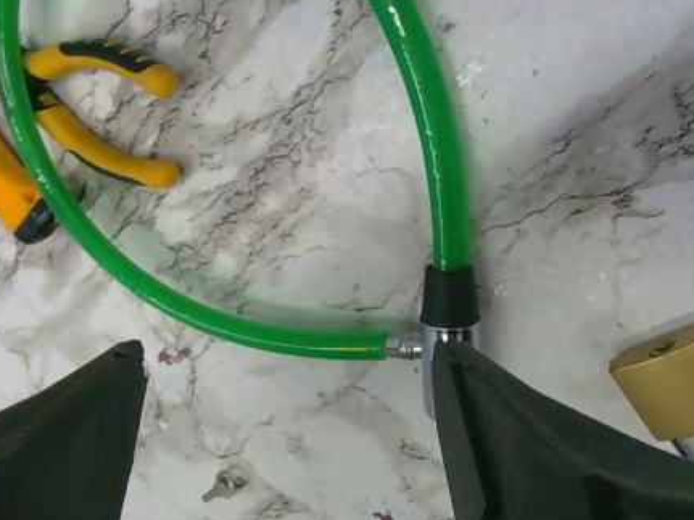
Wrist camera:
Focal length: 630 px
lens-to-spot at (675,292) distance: 20.7 cm
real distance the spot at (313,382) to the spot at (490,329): 8.9 cm
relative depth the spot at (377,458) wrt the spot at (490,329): 4.7 cm
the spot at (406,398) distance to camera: 26.7 cm
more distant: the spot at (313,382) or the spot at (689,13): the spot at (313,382)
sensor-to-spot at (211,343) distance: 30.6 cm
